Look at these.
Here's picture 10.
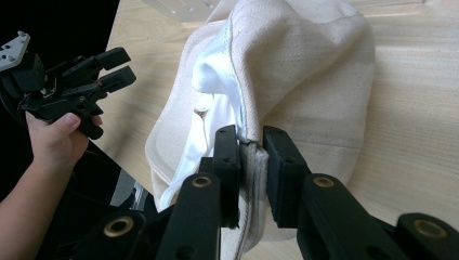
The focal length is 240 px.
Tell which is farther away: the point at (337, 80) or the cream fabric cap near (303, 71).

the point at (337, 80)

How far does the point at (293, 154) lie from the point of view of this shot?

~80 mm

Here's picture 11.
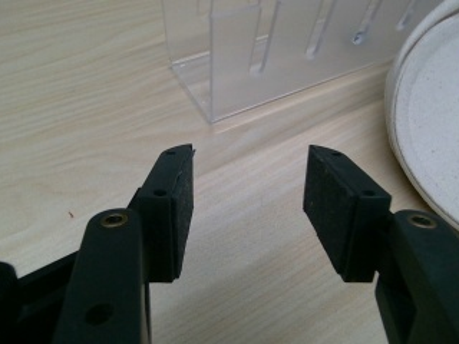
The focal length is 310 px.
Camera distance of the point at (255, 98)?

~193 mm

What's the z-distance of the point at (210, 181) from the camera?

~168 mm

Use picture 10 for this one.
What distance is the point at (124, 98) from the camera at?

~432 mm

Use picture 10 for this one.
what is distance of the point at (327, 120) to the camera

~137 mm

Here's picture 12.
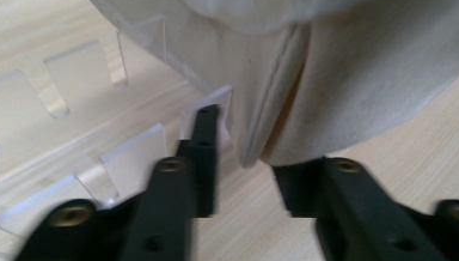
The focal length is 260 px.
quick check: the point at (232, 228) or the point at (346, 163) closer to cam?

the point at (346, 163)

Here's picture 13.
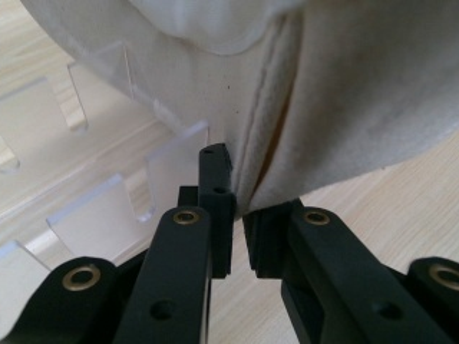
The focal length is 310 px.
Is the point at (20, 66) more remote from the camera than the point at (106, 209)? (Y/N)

Y

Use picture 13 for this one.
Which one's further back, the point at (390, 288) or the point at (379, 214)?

the point at (379, 214)

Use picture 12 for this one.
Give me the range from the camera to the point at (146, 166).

~123 mm

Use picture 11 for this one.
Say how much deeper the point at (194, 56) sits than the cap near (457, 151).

~57 mm

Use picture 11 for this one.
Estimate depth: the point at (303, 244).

~150 mm

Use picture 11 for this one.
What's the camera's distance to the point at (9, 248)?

~142 mm

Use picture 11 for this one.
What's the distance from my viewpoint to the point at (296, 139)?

~188 mm

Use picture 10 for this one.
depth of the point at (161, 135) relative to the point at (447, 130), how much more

~167 mm

